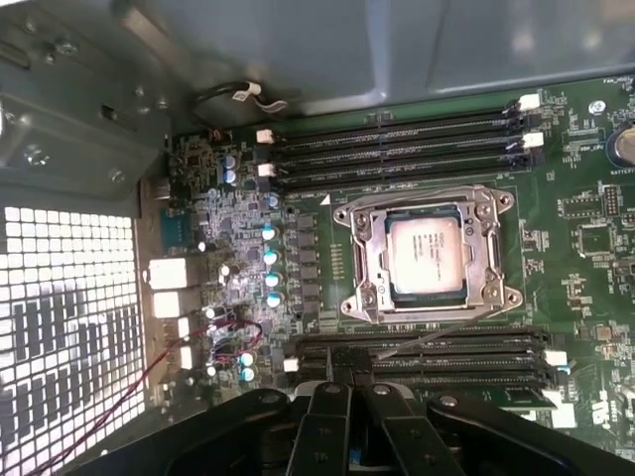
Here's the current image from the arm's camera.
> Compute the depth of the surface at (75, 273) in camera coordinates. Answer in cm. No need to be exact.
I'd estimate 18 centimetres.
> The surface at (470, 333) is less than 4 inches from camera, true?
nope
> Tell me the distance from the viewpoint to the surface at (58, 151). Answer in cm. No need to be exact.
15 centimetres from the camera.
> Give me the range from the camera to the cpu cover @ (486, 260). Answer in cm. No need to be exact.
Maybe 22 centimetres.
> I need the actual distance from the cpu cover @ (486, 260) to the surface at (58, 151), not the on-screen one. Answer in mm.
Best guess: 212 millimetres.
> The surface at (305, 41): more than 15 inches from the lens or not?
nope
